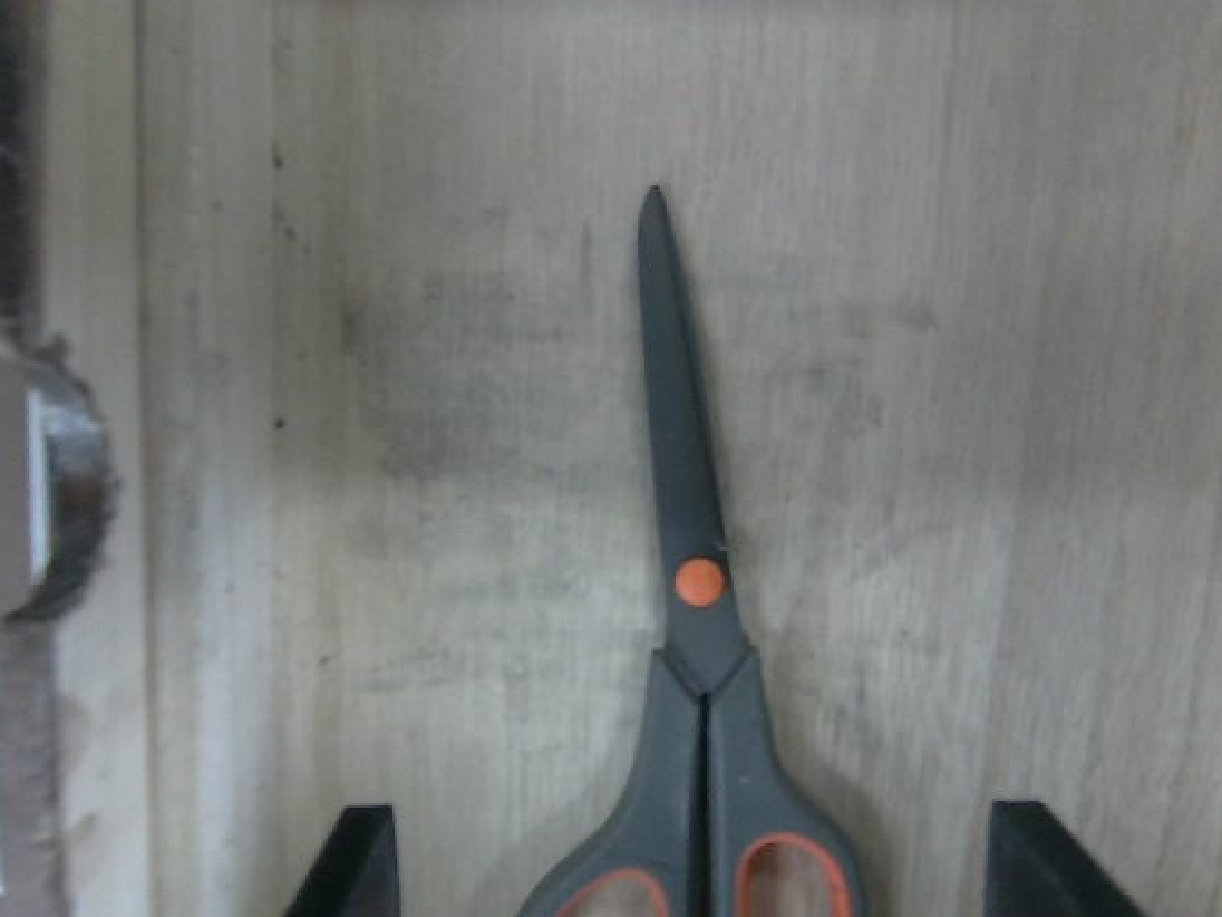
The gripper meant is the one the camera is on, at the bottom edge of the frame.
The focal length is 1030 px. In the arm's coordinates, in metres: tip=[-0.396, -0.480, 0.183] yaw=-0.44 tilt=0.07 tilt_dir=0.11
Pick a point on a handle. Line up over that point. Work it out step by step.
Handle: pixel (641, 848)
Where the gripper would land: (659, 827)
Offset right in the image: about -0.005 m
Offset up in the image: about -0.004 m
Image right, in the arm's axes = (cos(yaw), sin(yaw)) = (cos(-0.44), sin(-0.44)) = (0.905, -0.426)
Image up, in the arm's axes = (-sin(yaw), cos(yaw)) = (0.426, 0.905)
Move = offset right * image right + offset up * image up = -0.005 * (0.905, -0.426) + (-0.004) * (0.426, 0.905) = (-0.006, -0.001) m
Target = tip + move = (-0.396, -0.480) + (-0.006, -0.001) = (-0.402, -0.481) m
Length of the move = sqrt((-0.006)^2 + (-0.001)^2) = 0.006 m
Lined up already (within 0.02 m)? 0.006 < 0.02, so yes
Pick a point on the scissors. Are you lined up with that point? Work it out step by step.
Scissors: pixel (705, 808)
Where the gripper would land: (659, 827)
Offset right in the image: about 0.009 m
Offset up in the image: about 0.003 m
Image right, in the arm's axes = (cos(yaw), sin(yaw)) = (cos(-0.44), sin(-0.44)) = (0.905, -0.426)
Image up, in the arm's axes = (-sin(yaw), cos(yaw)) = (0.426, 0.905)
Move = offset right * image right + offset up * image up = 0.009 * (0.905, -0.426) + 0.003 * (0.426, 0.905) = (0.009, -0.001) m
Target = tip + move = (-0.396, -0.480) + (0.009, -0.001) = (-0.387, -0.481) m
Length of the move = sqrt(0.009^2 + (-0.001)^2) = 0.009 m
Lined up (within 0.02 m)? 0.009 < 0.02, so yes
